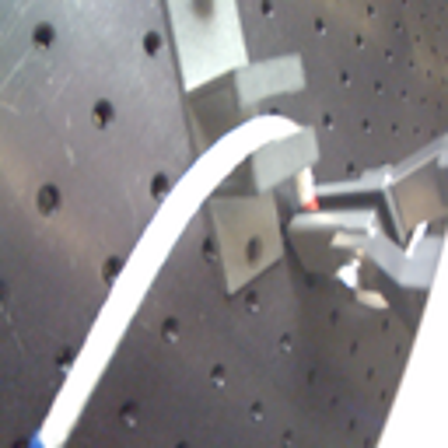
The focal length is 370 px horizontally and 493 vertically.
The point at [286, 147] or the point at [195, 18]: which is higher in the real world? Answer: point at [286, 147]
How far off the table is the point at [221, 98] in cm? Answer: 1.8
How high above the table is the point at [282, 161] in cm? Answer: 2.7
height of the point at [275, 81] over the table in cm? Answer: 2.7
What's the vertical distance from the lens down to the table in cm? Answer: 9.9
